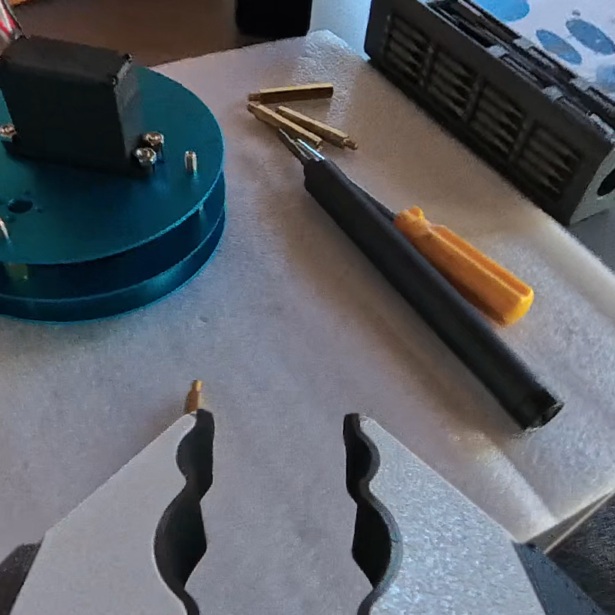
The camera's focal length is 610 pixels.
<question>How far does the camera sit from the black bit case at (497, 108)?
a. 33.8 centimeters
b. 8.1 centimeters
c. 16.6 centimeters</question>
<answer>a.</answer>
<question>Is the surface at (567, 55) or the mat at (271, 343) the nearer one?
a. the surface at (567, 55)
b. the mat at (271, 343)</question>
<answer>b.</answer>
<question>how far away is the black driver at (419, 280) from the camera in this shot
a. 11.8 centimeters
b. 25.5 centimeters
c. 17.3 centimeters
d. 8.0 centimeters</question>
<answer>b.</answer>
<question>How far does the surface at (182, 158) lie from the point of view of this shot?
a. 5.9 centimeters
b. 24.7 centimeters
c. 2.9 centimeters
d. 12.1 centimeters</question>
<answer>b.</answer>
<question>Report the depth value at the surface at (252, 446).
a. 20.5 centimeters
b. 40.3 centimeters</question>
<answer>a.</answer>
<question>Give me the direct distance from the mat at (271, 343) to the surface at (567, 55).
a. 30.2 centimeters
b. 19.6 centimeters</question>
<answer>a.</answer>
